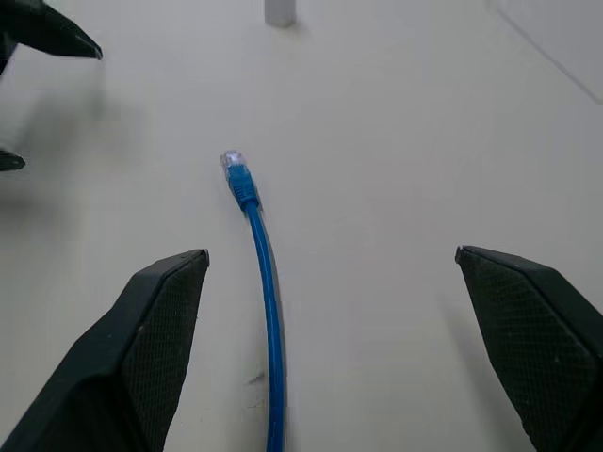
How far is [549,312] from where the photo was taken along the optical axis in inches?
2.56

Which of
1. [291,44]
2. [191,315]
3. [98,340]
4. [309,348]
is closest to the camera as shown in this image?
[98,340]

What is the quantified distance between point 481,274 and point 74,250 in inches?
7.06

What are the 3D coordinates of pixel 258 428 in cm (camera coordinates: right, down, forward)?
(-1.4, 7.2, 13.0)

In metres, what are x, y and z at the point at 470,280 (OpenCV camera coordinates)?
(0.045, 0.014, 0.097)

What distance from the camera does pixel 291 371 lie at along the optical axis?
0.141 metres

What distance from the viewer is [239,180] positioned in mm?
187

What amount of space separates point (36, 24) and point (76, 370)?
0.218m

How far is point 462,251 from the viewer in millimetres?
100

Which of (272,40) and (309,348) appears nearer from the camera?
(309,348)

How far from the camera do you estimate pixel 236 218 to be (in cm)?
18.7

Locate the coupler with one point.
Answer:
(280, 12)

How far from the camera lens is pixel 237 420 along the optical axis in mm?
132

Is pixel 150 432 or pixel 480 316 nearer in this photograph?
pixel 150 432

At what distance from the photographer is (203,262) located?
100mm

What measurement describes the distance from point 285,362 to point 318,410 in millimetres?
21

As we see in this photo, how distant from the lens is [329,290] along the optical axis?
161 millimetres

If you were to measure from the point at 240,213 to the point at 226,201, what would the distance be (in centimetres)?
1.2
